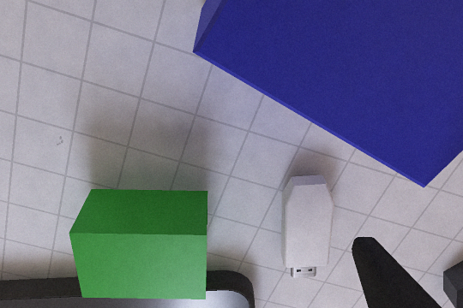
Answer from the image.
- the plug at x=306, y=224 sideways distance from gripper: 5cm to the right
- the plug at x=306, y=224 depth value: 11cm
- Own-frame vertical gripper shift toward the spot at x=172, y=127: up
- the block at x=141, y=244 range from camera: 10cm
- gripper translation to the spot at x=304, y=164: 5cm to the right, 1cm up, 2cm forward
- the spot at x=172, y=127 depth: 10cm
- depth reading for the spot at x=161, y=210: 11cm
